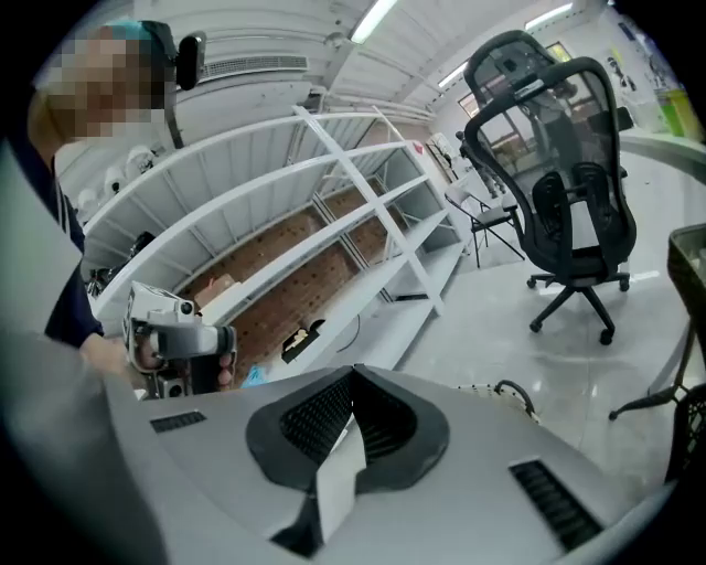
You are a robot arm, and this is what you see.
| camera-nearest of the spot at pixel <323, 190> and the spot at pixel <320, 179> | spot at pixel <320, 179> |
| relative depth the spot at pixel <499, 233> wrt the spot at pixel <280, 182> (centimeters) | 71.3 |
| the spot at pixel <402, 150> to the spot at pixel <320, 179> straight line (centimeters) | 108.7 |
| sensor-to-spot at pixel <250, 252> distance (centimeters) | 119.6 |
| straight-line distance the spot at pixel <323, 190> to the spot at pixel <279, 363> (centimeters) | 144.3 |
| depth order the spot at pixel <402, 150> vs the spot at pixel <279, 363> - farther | spot at pixel <402, 150> |
